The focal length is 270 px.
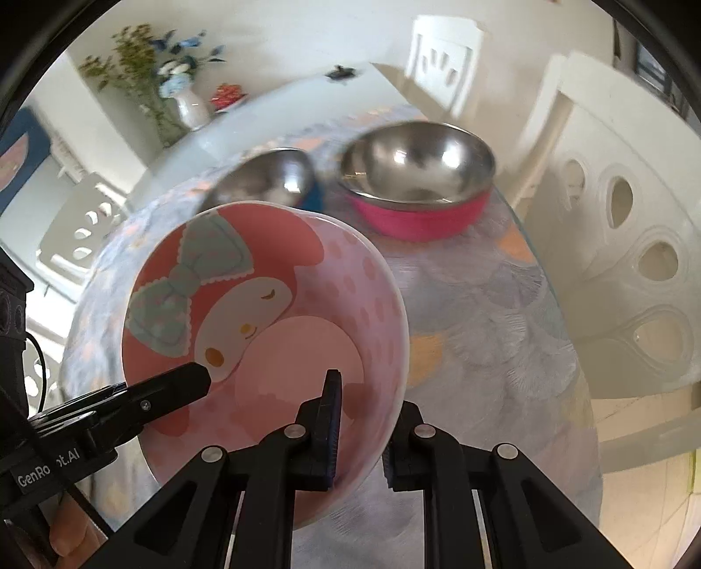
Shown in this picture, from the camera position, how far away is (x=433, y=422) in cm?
14.7

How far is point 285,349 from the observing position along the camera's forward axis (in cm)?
15.4

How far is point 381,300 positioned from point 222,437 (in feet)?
0.38

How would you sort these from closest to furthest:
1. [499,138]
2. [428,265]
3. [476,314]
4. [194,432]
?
[194,432]
[476,314]
[428,265]
[499,138]

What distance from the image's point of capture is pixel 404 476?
6.3 centimetres

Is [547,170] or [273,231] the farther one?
[547,170]

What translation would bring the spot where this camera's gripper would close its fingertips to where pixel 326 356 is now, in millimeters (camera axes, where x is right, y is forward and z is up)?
(-15, 16, 11)

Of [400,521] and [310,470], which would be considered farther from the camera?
[400,521]

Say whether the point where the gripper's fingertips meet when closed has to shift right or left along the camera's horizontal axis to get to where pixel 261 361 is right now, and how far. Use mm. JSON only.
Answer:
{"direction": "left", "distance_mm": 57}

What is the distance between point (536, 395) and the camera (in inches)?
5.31

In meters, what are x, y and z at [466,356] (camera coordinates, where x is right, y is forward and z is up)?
(0.072, 0.159, -0.029)

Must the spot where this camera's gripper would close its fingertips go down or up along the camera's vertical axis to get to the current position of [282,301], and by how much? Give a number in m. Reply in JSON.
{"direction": "up", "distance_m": 0.042}

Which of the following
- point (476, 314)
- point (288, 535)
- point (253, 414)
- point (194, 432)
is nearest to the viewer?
point (288, 535)

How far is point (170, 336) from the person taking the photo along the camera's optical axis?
12.9 centimetres

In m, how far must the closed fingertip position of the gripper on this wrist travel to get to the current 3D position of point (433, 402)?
0.06

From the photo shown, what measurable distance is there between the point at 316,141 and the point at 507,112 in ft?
0.98

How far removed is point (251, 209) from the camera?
12.1 centimetres

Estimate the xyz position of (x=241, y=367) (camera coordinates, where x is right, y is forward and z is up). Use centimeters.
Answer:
(-7.0, 15.6, -3.6)

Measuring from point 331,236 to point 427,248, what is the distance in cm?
11.2

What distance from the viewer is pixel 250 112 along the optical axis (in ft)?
1.72

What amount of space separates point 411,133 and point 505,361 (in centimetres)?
19.5

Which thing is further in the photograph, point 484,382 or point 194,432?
point 484,382

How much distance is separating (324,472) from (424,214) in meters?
0.15

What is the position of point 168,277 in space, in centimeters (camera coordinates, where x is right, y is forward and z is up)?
(-10.2, 12.3, 1.8)

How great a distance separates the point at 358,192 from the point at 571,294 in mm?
221

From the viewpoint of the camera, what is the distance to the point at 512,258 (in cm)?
17.8

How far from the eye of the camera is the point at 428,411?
5.94 inches
